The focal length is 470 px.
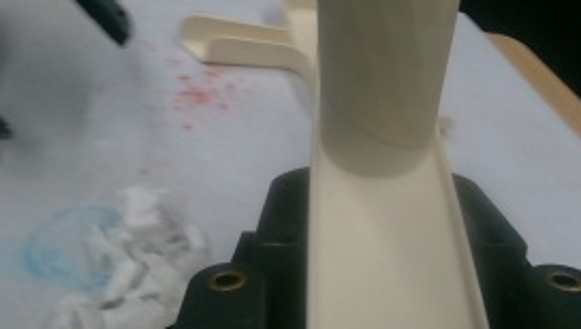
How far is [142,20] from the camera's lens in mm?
357

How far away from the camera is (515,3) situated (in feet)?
4.657

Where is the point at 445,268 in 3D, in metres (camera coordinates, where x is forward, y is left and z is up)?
(0.075, -0.026, -0.017)

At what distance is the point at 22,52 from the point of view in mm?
300

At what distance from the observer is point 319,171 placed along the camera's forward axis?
0.306ft

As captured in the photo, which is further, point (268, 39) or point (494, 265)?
point (268, 39)

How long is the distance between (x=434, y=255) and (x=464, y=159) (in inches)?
10.57

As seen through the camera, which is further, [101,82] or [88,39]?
[88,39]

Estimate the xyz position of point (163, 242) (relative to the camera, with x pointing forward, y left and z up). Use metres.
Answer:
(0.220, 0.058, -0.037)

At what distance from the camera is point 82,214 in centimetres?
22.4

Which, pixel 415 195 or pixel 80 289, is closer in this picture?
pixel 415 195

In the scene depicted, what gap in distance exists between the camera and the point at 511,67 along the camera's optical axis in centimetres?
46.3

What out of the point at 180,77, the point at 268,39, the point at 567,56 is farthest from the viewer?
the point at 567,56

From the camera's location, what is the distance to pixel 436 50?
0.270 feet

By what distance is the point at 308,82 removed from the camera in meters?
0.341

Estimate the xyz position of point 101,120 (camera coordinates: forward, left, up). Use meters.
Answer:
(0.272, 0.105, 0.024)

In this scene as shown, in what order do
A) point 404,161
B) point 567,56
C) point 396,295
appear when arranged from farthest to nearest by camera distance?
point 567,56, point 404,161, point 396,295

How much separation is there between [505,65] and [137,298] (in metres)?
0.418

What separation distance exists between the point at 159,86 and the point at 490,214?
0.257 metres

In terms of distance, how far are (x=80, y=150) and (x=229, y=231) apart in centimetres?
9.0

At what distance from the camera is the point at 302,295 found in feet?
0.255

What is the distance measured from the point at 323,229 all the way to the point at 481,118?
13.01 inches

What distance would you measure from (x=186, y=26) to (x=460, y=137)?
215 millimetres
